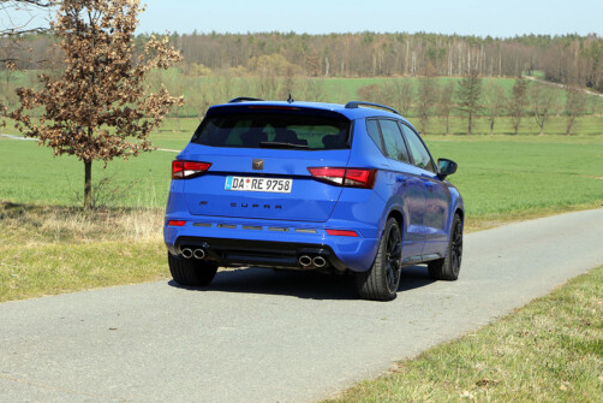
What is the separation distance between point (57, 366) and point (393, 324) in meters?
3.11

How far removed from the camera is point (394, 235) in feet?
29.4

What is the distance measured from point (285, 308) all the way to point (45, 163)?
52.9 metres

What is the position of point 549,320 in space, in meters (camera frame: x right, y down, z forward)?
(2.12, 1.02, 7.77)

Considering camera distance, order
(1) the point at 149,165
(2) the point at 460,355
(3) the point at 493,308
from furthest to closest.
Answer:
(1) the point at 149,165
(3) the point at 493,308
(2) the point at 460,355

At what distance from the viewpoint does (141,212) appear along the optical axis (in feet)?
65.9

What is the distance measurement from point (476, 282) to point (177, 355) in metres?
5.80

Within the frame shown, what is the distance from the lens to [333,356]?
6.20 m

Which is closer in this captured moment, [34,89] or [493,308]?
[493,308]

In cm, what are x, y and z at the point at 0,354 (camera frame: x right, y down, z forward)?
(-190, 97, 579)

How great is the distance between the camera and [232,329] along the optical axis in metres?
7.03

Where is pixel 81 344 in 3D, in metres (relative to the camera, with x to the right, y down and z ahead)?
(-1.50, 0.97, 6.23)

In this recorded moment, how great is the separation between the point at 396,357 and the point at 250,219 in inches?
99.9

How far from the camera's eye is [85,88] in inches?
720

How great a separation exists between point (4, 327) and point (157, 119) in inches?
493

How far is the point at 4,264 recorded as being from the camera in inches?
393

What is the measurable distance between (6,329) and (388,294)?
3729 millimetres

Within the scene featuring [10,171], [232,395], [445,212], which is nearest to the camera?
[232,395]

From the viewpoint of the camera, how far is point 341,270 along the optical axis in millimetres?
8366

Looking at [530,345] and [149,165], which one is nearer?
[530,345]

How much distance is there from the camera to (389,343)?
6.77m

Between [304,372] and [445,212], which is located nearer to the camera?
[304,372]

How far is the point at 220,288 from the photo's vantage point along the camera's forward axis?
9.47 meters
